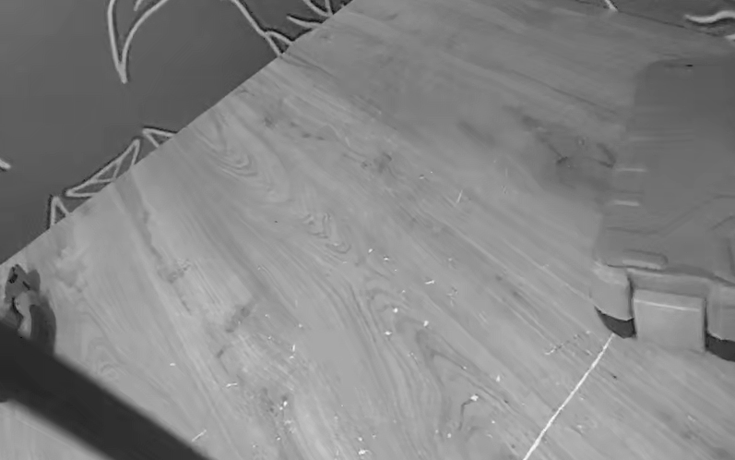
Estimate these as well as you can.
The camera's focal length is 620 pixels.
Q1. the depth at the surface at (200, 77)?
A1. The camera is 79.0 cm from the surface at (200, 77).

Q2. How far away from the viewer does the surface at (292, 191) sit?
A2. Close to 59.6 cm.

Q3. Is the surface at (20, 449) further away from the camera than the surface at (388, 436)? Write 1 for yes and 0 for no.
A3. 1

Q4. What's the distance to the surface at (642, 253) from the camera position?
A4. Maybe 34.7 cm.

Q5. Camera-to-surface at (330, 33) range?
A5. It's about 77.9 cm away.

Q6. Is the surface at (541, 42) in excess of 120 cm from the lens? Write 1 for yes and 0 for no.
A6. 0

